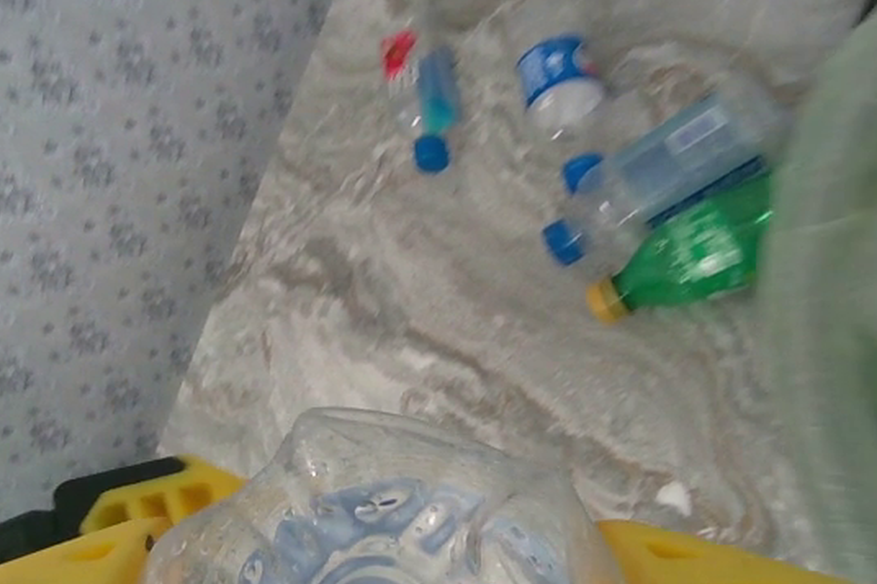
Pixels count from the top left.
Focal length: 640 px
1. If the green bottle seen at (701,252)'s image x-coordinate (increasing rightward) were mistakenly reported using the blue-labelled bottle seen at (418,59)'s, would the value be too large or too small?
too small
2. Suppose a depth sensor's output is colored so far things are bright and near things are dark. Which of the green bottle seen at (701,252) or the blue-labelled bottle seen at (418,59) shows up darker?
the green bottle
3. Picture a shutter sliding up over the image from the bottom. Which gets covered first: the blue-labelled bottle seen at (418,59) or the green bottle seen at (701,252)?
the green bottle
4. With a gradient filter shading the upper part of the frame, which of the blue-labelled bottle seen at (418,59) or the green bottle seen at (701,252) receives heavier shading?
the blue-labelled bottle
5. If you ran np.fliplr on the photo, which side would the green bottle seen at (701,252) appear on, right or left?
left
